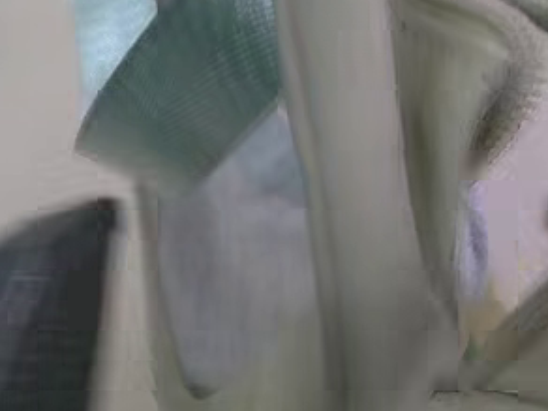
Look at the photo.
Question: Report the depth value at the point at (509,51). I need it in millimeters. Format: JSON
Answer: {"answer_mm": 102}

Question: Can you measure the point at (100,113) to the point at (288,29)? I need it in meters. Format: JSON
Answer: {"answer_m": 0.047}

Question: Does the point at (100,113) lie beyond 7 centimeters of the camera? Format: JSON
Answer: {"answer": true}

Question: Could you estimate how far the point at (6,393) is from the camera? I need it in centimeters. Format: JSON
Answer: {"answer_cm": 6.3}

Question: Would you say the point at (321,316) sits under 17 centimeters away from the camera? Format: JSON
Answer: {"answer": true}

